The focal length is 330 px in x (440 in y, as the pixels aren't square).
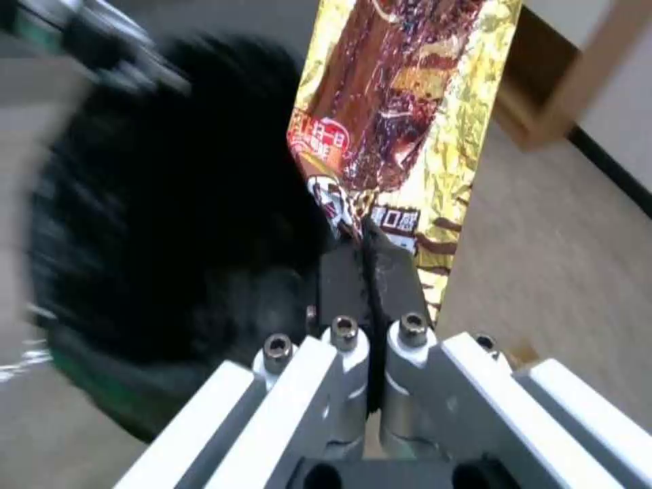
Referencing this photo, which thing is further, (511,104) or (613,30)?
(511,104)

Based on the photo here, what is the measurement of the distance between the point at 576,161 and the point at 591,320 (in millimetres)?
630

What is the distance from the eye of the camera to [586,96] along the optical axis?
3.482 ft

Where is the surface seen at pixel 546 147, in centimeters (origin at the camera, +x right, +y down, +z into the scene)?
(80.0, -27.3, 119.7)

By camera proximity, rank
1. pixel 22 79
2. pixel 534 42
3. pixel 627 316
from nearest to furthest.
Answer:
pixel 22 79, pixel 627 316, pixel 534 42

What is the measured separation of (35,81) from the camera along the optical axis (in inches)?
29.35

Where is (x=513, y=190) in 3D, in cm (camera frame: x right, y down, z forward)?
(59.0, -13.3, 103.9)

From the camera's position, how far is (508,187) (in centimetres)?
103.9

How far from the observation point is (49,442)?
439mm

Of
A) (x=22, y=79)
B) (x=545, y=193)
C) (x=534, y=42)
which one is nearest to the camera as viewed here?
(x=22, y=79)

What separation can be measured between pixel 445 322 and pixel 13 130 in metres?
0.939

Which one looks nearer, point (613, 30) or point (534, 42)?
point (613, 30)

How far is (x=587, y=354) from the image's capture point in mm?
765

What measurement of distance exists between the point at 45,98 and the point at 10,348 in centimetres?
46.4

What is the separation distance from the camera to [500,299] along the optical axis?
2.565 ft

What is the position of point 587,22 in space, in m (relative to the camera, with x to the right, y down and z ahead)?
(0.767, -0.497, 0.969)

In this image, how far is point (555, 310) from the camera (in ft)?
2.661

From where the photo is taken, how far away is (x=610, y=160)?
1230 millimetres

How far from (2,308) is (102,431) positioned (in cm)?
22.7

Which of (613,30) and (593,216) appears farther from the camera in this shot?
(593,216)

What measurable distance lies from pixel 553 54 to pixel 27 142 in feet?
5.414

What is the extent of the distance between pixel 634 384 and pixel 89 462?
3.496 ft

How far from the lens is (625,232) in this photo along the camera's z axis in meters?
1.079
